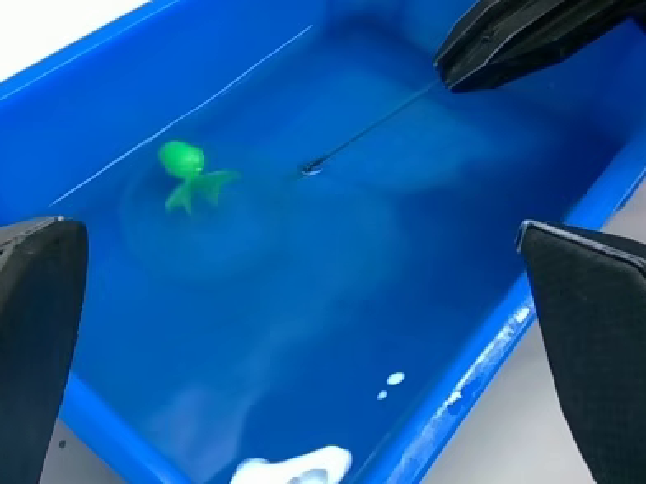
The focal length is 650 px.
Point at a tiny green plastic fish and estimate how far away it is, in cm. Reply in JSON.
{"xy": [183, 158], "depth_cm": 26.8}
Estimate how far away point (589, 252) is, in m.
0.080
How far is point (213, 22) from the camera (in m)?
0.276
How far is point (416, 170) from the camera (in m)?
0.287
